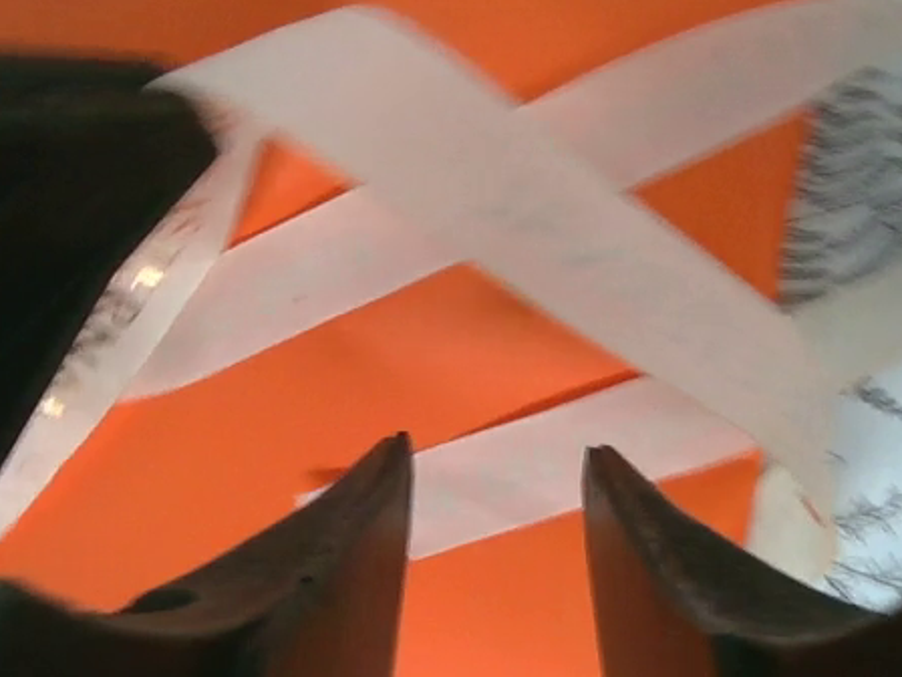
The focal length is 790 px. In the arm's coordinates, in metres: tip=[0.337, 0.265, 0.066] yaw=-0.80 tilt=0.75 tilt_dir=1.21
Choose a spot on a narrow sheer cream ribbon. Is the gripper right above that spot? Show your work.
Narrow sheer cream ribbon: at (482, 180)
Where the gripper would land: (563, 408)
Gap right in the picture: about 0.001 m
Gap up in the picture: about 0.052 m
Picture right, in the arm's axes = (cos(yaw), sin(yaw)) = (cos(-0.80), sin(-0.80)) = (0.697, -0.717)
Picture up, in the arm's axes = (-sin(yaw), cos(yaw)) = (0.717, 0.697)
Move = gap right * picture right + gap up * picture up = 0.001 * (0.697, -0.717) + 0.052 * (0.717, 0.697) = (0.038, 0.036) m
Target = tip + move = (0.337, 0.265) + (0.038, 0.036) = (0.375, 0.301) m
Length of the move = sqrt(0.038^2 + 0.036^2) = 0.052 m
Lined up (within 0.02 m)? 0.052 >= 0.02, so no
